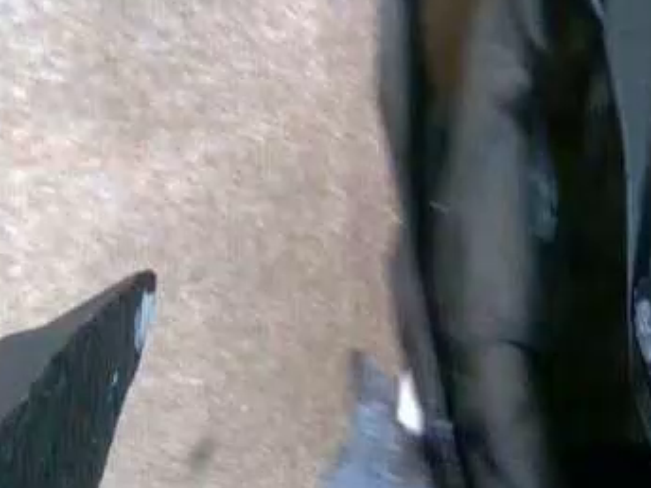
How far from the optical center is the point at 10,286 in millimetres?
401

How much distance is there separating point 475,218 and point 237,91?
0.330m

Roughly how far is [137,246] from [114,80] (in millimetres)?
96

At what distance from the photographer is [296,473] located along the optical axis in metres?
0.374

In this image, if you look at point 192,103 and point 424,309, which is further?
point 192,103

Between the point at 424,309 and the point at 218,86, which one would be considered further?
the point at 218,86

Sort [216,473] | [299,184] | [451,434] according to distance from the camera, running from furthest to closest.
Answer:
[299,184]
[216,473]
[451,434]

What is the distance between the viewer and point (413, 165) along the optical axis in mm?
172

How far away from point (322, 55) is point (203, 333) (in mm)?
176

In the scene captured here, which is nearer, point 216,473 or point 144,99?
point 216,473

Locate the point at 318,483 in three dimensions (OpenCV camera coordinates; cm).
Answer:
(-0.3, 11.1, 37.3)

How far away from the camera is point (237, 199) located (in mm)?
425

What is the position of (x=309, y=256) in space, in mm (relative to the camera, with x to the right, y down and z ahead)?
(-10, 7, 416)

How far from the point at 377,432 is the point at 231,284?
0.241 metres

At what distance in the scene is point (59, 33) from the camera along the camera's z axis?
0.448 metres

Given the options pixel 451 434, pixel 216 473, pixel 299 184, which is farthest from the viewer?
pixel 299 184

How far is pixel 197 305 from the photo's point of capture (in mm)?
404

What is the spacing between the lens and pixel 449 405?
0.476 ft

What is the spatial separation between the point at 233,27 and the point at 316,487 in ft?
0.834

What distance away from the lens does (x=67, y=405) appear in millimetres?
94

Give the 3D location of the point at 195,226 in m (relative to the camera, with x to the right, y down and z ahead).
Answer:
(-0.087, -0.008, 0.418)

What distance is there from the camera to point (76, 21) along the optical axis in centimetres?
45.1

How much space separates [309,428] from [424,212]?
243 mm
